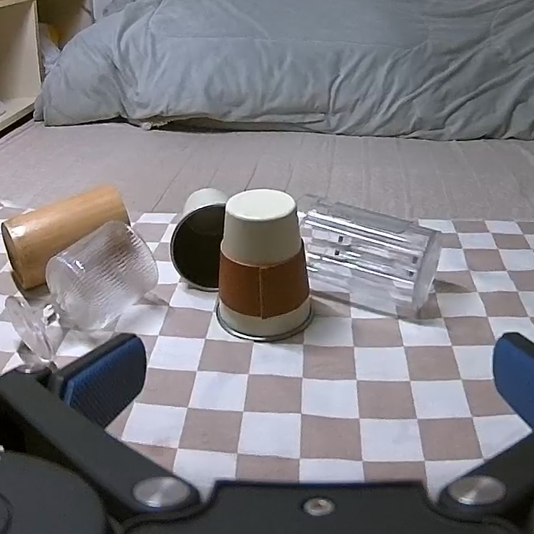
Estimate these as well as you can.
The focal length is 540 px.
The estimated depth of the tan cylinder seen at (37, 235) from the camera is 17.7 in.
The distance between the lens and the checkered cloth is 14.8 in.
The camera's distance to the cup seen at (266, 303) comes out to 16.4 in.
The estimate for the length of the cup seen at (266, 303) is 4.8 in.
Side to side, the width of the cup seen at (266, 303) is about 2.7 in.
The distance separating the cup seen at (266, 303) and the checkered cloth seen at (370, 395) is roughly 4.3 in.
